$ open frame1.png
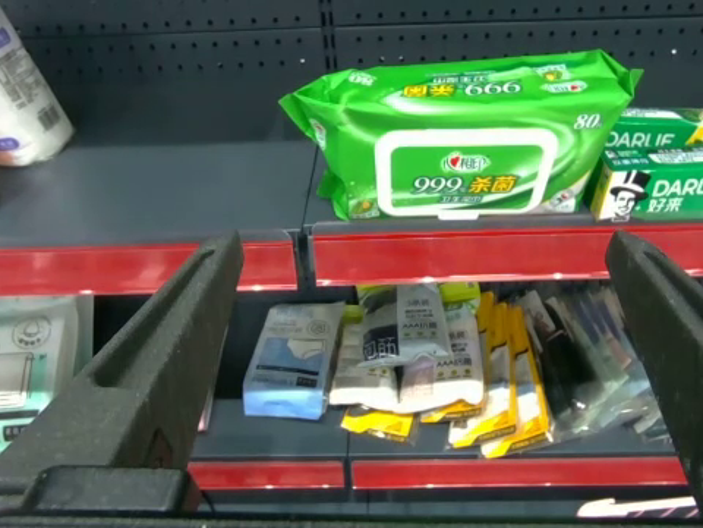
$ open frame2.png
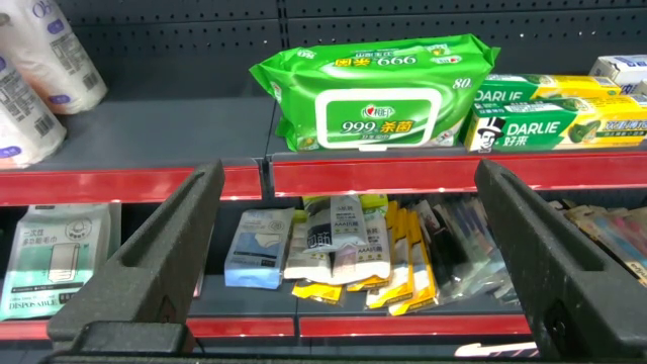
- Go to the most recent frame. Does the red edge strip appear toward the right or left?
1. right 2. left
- 1
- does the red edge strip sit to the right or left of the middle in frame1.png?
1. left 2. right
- 2
